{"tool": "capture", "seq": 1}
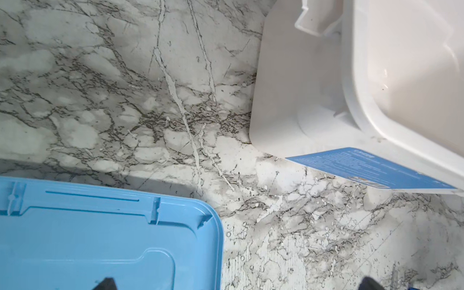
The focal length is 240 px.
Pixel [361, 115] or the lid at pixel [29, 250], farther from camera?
The lid at pixel [29, 250] is farther.

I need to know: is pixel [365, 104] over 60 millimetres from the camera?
Yes

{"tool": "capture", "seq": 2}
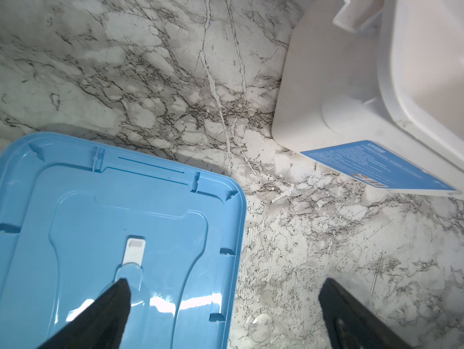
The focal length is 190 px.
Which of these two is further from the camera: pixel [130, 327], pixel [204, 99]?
Pixel [204, 99], it's more distant.

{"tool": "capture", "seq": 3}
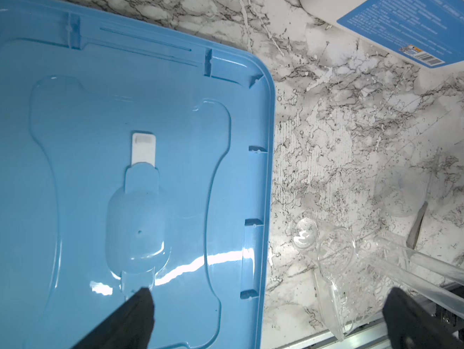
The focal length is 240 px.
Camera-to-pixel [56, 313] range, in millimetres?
It's 221 millimetres away.

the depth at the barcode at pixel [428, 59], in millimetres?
I'd estimate 281 millimetres.

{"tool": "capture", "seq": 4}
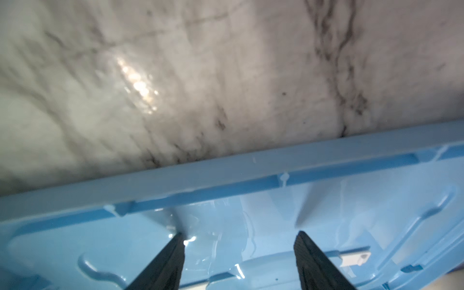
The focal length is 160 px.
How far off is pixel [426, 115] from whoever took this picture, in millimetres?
I'd estimate 67 millimetres.

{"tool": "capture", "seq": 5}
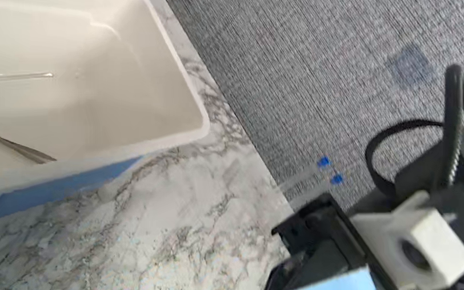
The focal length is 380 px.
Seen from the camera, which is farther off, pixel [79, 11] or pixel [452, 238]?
pixel [79, 11]

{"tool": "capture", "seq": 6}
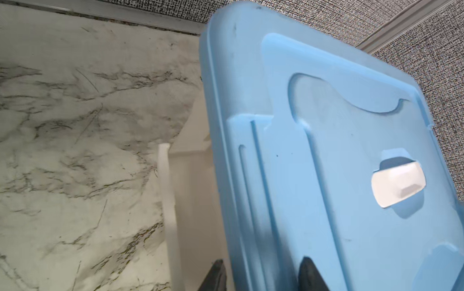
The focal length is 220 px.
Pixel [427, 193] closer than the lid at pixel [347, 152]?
No

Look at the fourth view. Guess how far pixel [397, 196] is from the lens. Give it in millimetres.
80 millimetres.

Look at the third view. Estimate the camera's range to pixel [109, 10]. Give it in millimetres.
The depth is 216 millimetres.

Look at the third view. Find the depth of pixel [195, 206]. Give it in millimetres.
I'd say 243 millimetres.

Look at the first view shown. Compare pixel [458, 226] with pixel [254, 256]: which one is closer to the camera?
Pixel [254, 256] is closer.

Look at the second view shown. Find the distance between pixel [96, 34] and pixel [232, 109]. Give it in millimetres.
Around 172 millimetres, point to point.

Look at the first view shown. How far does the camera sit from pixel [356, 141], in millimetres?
Looks like 188 millimetres.

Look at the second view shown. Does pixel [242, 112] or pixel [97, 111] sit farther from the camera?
The more distant is pixel [242, 112].

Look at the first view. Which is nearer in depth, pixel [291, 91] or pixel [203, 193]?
Pixel [291, 91], it seems.

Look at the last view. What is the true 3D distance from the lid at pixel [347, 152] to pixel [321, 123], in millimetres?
Best guess: 31 millimetres.

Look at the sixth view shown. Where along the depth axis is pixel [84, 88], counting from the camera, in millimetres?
Estimated at 246 millimetres.

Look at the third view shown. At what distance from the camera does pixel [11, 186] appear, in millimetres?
Estimated at 206 millimetres.

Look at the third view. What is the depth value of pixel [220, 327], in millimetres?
Its depth is about 260 millimetres.

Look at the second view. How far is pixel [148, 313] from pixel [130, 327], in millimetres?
Best guess: 19 millimetres.

